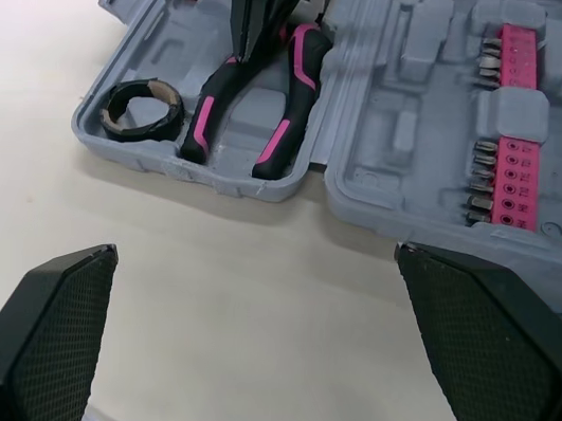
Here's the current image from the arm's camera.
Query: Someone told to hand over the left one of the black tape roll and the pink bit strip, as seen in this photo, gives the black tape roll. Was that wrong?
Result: no
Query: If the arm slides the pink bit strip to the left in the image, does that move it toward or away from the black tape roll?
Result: toward
